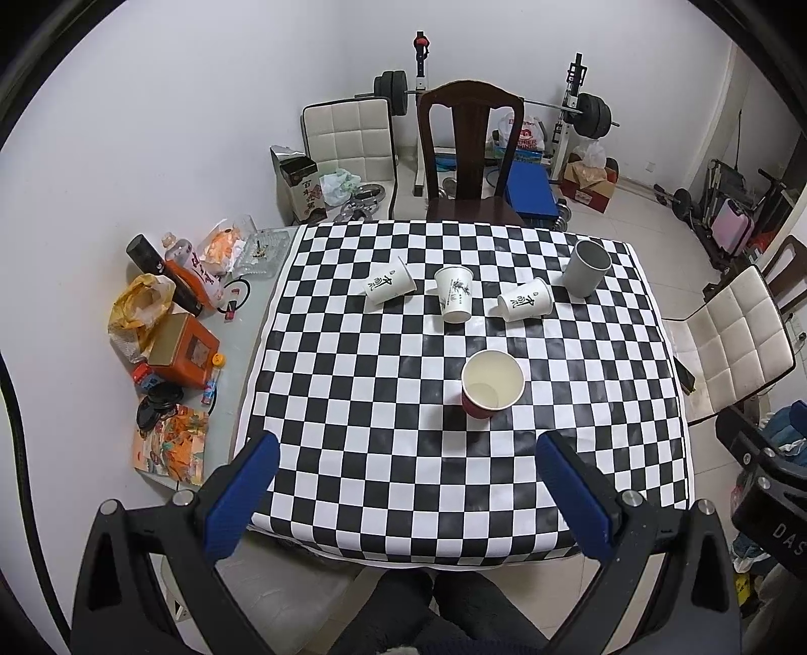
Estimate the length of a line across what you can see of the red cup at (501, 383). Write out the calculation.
Real size ≈ 8.9 cm
Edges: (461, 385), (525, 383)
Apparent size = √((525 − 461)² + (385 − 383)²) = 64 px
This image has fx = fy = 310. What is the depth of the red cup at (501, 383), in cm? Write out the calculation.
Distance = focal length × real size ÷ apparent size = 310 × 8.9 ÷ 64 = 43.1 cm
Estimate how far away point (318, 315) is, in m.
0.599
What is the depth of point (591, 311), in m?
0.574
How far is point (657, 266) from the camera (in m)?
1.603
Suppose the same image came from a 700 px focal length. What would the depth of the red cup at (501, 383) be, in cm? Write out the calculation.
Distance = focal length × real size ÷ apparent size = 700 × 8.9 ÷ 64 = 97.3 cm
